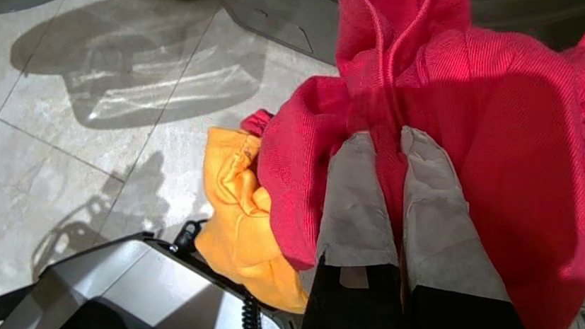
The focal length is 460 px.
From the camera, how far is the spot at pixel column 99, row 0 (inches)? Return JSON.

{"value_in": 40.7}

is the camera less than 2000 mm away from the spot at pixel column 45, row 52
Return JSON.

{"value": true}

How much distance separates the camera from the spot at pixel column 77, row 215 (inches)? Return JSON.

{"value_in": 37.9}

